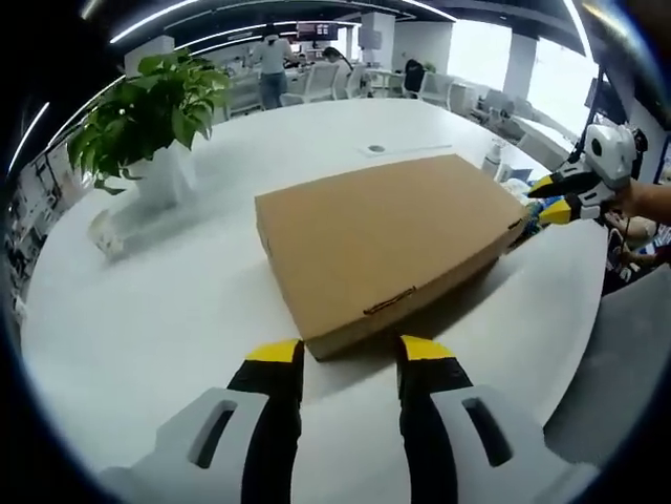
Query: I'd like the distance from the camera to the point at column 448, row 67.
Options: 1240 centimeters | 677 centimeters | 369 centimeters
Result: 369 centimeters
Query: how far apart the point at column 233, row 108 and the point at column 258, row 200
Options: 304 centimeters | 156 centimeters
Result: 304 centimeters
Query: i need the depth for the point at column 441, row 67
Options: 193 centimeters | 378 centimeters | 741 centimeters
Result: 378 centimeters
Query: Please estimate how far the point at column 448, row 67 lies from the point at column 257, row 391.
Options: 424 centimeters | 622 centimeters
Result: 622 centimeters
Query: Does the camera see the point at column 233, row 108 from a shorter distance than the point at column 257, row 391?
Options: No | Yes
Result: No
